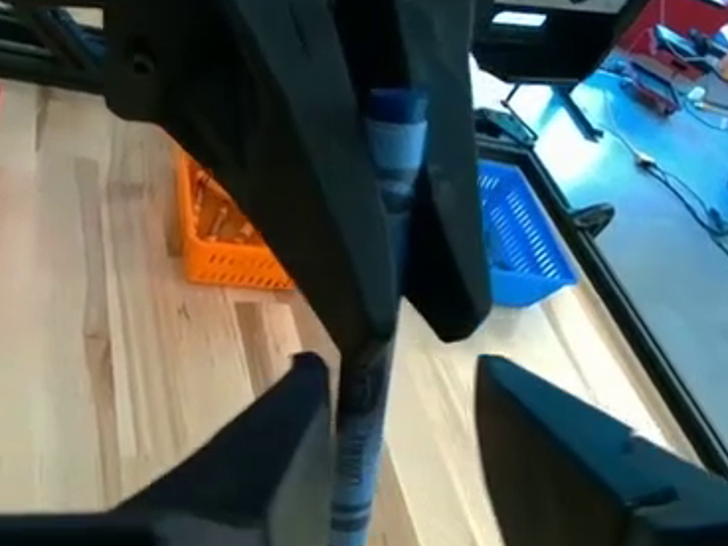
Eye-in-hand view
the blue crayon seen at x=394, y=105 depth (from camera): 4 inches
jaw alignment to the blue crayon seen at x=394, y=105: Left by 0 inches, up by 2 inches
